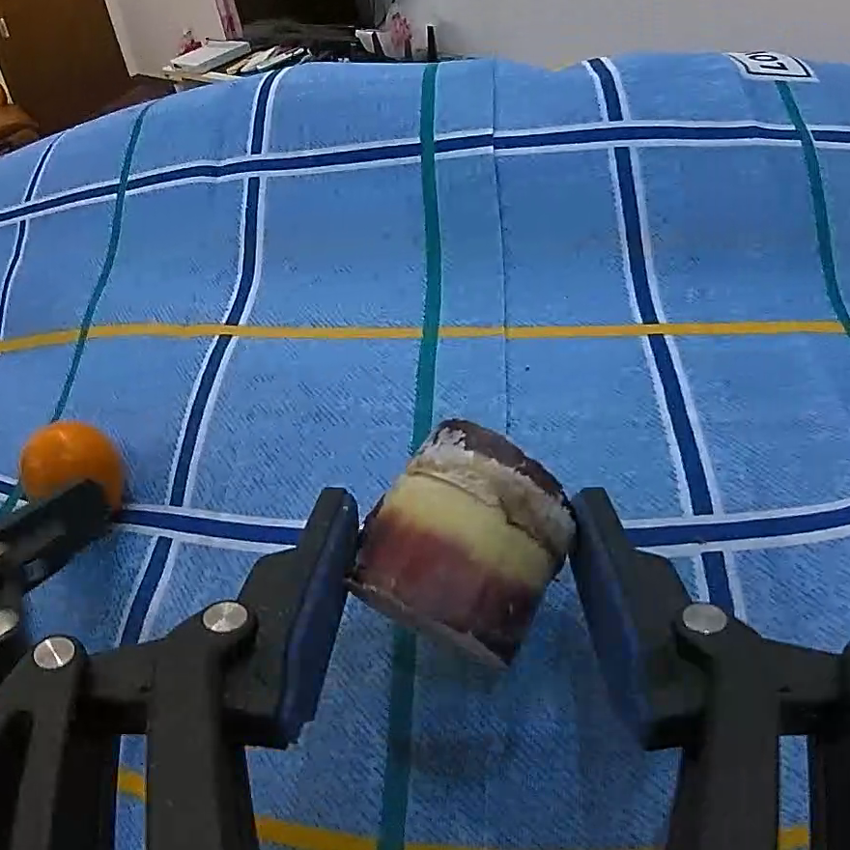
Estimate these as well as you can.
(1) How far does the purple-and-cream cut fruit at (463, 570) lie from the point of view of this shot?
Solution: ~9 cm.
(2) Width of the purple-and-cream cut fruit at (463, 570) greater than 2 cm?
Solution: Yes.
